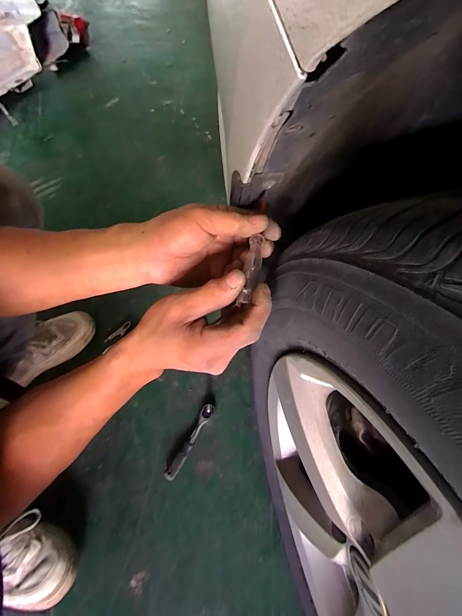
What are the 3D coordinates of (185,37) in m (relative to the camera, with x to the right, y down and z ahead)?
(-0.233, -1.376, 1.540)

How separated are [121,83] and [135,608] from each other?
169.6cm

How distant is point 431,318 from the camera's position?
0.377 ft

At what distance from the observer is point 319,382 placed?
0.939 ft

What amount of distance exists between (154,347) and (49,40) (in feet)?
5.088

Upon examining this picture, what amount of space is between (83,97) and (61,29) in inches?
9.05

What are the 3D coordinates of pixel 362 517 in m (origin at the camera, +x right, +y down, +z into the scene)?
(0.110, 0.175, 0.253)

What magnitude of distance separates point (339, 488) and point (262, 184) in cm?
29.6

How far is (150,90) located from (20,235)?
130.1 centimetres

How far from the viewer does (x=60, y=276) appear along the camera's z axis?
0.987 ft

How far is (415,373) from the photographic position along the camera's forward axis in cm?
12.0

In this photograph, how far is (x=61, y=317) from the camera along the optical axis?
0.685 metres

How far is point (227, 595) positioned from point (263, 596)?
0.186 ft

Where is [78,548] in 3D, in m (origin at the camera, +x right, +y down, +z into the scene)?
(-0.250, 0.394, 0.497)

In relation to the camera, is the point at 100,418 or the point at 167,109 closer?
the point at 100,418

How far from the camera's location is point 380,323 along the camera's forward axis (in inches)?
5.43

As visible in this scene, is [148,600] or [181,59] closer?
[148,600]

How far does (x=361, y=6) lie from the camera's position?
86mm

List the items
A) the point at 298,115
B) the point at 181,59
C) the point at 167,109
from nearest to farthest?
the point at 298,115
the point at 167,109
the point at 181,59

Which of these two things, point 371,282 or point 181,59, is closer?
point 371,282

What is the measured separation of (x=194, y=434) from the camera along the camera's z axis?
1.926ft

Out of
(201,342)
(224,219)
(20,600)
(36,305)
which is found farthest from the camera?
(20,600)

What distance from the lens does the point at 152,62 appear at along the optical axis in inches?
55.69
